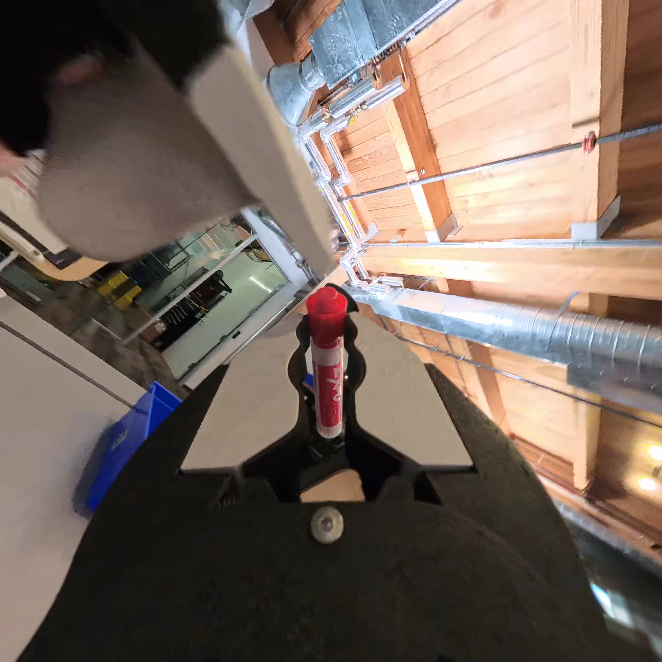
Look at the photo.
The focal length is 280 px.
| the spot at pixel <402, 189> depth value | 3.14 m |
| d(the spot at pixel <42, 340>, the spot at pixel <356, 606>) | 0.85 m |
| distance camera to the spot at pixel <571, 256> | 1.94 m |
